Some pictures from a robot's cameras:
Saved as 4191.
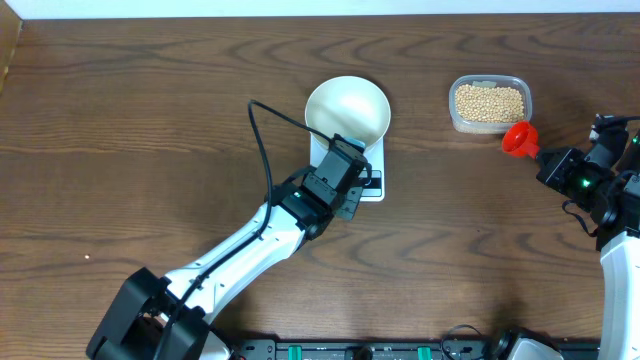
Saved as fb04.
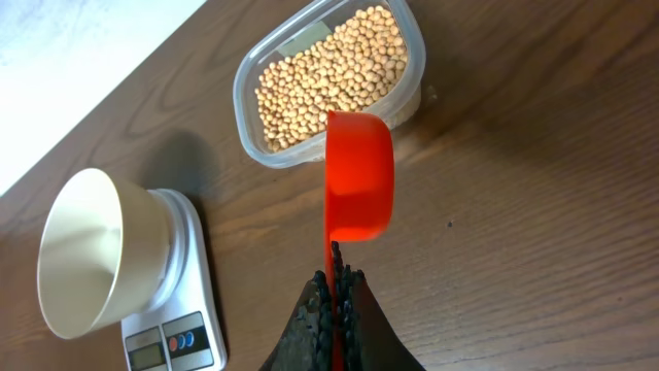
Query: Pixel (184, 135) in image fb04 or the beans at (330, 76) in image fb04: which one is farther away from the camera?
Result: Pixel (184, 135) in image fb04.
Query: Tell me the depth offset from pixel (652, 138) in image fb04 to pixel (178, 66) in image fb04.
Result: 27.1 cm.
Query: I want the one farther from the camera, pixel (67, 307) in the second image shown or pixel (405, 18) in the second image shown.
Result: Pixel (67, 307) in the second image shown.
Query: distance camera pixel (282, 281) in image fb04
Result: 32.5 cm.
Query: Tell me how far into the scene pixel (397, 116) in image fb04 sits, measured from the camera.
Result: 26.8 cm.
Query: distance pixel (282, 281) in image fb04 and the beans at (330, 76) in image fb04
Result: 19.5 cm.
